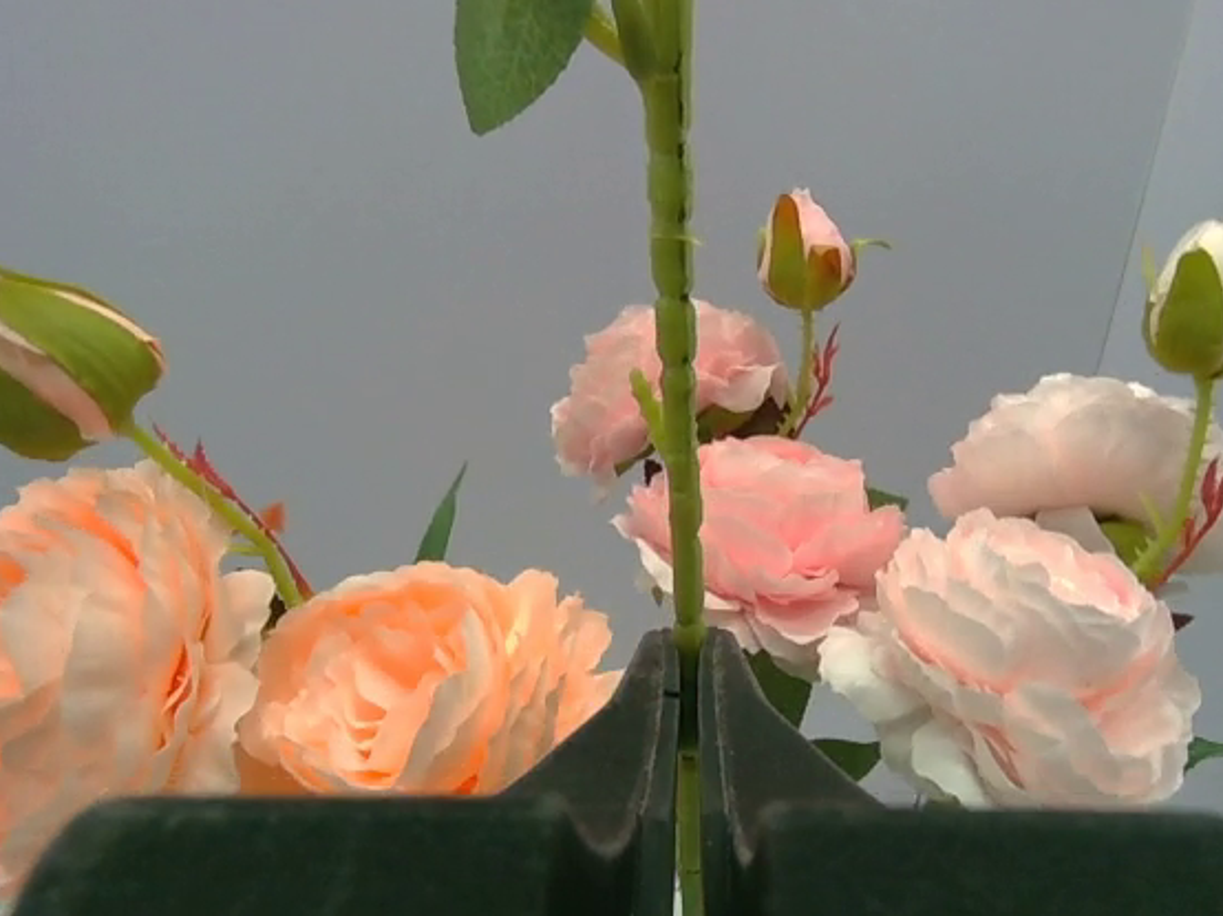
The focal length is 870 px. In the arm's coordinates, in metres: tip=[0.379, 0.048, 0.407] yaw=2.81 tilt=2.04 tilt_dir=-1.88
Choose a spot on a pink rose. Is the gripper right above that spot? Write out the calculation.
Pink rose: pixel (795, 541)
Going straight down, the gripper lands at: (692, 651)
Offset right in the image ~ 0.025 m
Offset up in the image ~ 0.067 m
Image right, in the arm's axes = (cos(yaw), sin(yaw)) = (cos(2.81), sin(2.81)) = (-0.946, 0.326)
Image up, in the arm's axes = (-sin(yaw), cos(yaw)) = (-0.326, -0.946)
Move = offset right * image right + offset up * image up = 0.025 * (-0.946, 0.326) + 0.067 * (-0.326, -0.946) = (-0.045, -0.055) m
Target = tip + move = (0.379, 0.048) + (-0.045, -0.055) = (0.334, -0.007) m
Length of the move = sqrt((-0.045)**2 + (-0.055)**2) = 0.071 m
Lined up (within 0.02 m)? 0.071 >= 0.02, so no
